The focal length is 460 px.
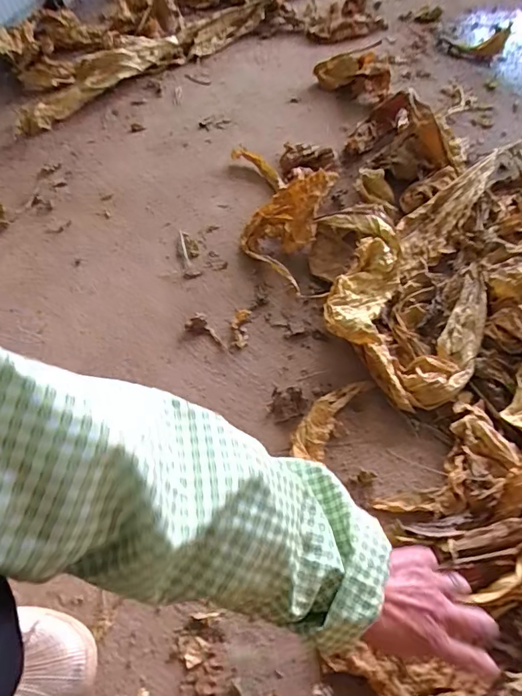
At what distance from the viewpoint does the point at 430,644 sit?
1.131 feet

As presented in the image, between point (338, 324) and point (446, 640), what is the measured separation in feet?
1.046

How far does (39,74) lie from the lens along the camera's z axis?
923 millimetres

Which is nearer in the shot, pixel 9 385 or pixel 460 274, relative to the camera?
pixel 9 385

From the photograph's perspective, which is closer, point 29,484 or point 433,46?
point 29,484

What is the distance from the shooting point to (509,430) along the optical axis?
50.9 centimetres

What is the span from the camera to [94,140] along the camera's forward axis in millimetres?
849

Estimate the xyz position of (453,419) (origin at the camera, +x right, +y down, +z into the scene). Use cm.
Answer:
(21.9, 8.2, 52.2)

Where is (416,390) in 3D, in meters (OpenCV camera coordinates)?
(0.179, 0.049, 0.530)

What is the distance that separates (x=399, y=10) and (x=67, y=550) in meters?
1.302

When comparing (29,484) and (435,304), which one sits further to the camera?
(435,304)

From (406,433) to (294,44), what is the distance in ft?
2.891

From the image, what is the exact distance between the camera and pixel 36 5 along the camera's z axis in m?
1.084

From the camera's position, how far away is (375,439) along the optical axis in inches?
20.79

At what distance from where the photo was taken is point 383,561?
1.033 feet

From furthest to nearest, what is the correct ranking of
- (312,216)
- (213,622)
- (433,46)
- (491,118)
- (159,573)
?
1. (433,46)
2. (491,118)
3. (312,216)
4. (213,622)
5. (159,573)

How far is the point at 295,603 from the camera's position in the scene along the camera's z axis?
0.285 m

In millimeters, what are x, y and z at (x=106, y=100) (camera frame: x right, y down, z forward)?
(-299, -479, 891)

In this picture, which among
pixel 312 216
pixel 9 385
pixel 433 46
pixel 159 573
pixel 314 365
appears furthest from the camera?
pixel 433 46

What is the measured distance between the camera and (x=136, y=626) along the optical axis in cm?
44.1

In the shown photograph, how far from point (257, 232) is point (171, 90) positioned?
443 mm

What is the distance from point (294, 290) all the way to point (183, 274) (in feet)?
0.550

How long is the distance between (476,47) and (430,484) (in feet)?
3.208
